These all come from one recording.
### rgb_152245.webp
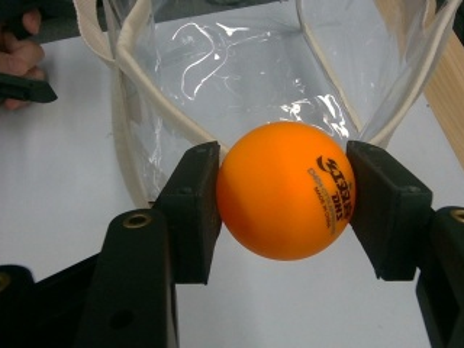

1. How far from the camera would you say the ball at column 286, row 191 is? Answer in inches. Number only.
3
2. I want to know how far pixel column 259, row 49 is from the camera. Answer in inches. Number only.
16
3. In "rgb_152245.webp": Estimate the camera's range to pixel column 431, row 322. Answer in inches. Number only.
3
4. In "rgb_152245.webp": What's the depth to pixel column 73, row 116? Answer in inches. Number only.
15
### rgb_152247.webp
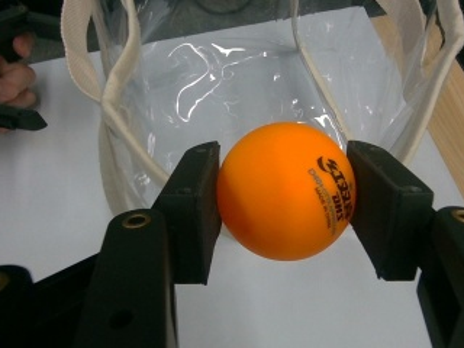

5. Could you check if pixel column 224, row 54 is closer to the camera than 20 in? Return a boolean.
true
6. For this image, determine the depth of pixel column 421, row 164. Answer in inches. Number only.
13
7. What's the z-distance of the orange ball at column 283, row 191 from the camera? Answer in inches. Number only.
3
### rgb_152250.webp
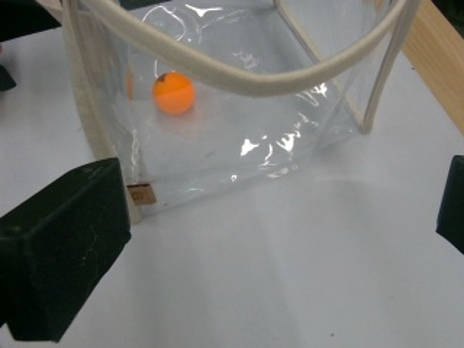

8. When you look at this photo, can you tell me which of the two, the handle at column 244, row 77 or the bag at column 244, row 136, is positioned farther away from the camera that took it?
bag
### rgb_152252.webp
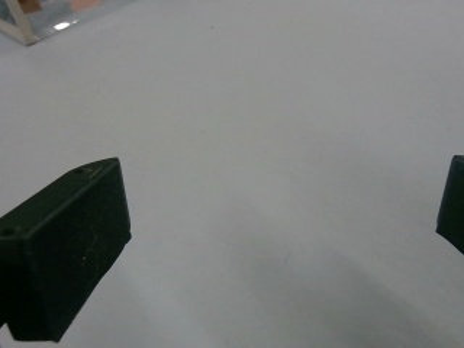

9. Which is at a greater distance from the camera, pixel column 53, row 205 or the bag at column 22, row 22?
bag at column 22, row 22
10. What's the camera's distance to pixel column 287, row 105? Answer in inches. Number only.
8
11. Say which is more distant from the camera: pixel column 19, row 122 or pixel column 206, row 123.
pixel column 19, row 122
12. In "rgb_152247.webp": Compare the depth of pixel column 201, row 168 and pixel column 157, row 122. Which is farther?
pixel column 157, row 122
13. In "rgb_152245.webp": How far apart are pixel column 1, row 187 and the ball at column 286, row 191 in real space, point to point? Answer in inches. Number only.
14
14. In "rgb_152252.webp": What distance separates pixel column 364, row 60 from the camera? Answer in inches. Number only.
9
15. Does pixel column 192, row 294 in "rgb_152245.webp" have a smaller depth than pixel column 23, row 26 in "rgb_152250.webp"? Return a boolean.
true
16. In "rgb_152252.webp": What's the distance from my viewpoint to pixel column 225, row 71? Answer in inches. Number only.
10
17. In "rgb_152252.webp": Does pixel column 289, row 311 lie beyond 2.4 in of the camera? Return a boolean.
true
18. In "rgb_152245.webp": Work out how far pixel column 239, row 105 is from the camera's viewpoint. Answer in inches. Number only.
14
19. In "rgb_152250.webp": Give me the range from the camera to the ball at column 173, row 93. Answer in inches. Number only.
13
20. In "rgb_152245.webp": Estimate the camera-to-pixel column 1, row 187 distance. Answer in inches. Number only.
14
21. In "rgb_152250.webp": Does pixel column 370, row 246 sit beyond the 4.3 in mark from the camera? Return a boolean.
true
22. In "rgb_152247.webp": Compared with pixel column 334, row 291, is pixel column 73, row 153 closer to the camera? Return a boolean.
false
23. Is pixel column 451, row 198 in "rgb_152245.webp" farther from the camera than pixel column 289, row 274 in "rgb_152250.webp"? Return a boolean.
true
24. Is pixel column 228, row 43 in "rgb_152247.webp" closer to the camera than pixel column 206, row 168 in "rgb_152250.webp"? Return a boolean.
false
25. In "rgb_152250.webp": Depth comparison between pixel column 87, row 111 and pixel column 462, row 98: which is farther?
pixel column 462, row 98
